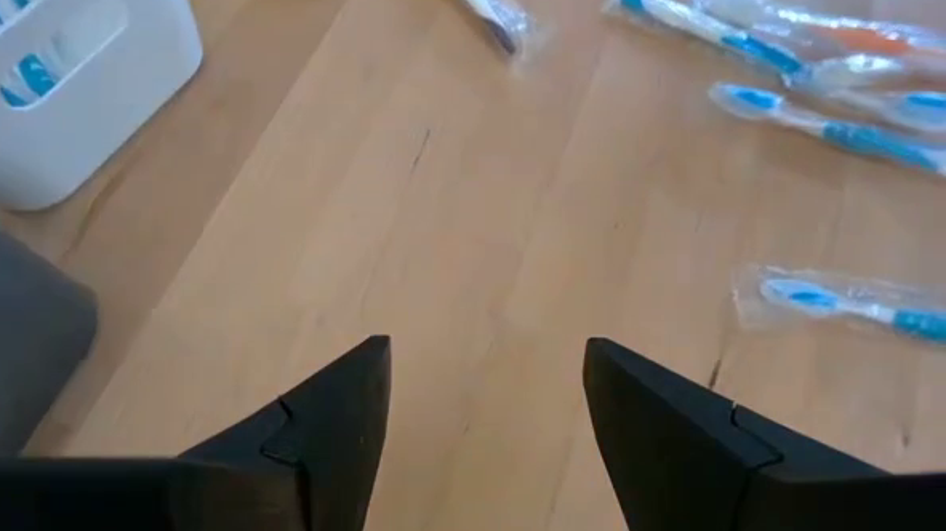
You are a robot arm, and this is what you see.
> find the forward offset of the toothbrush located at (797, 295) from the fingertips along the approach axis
13.2 cm
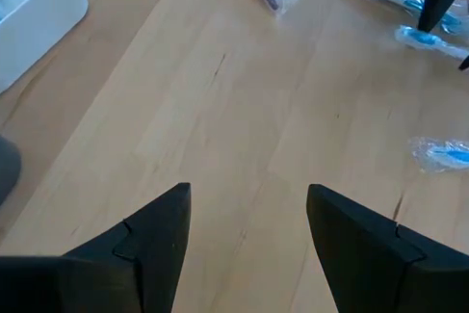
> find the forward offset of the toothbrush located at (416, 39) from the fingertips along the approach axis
19.5 cm
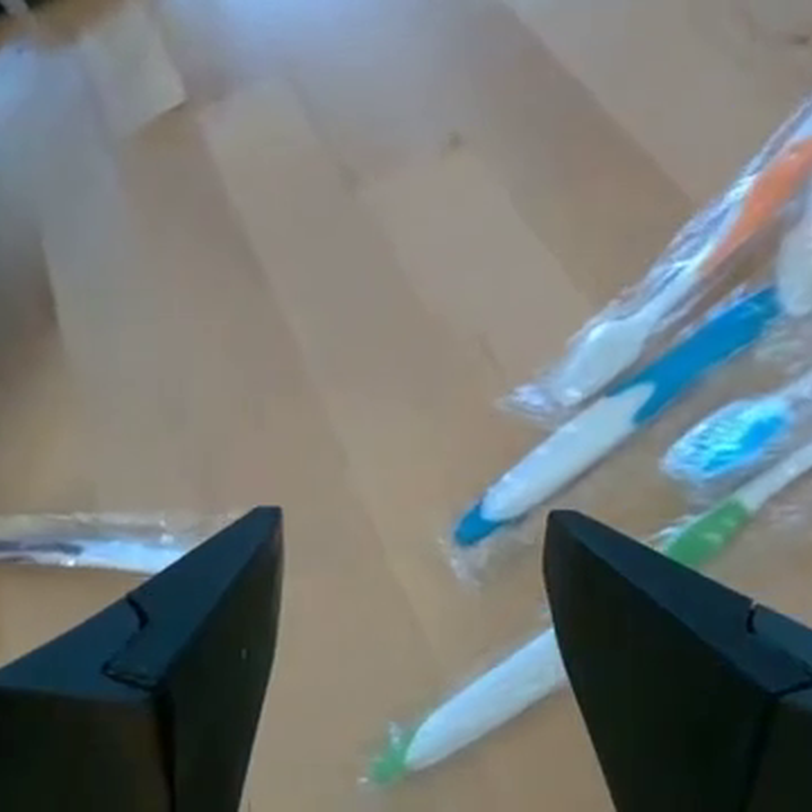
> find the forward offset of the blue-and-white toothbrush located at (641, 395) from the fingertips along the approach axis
10.6 cm
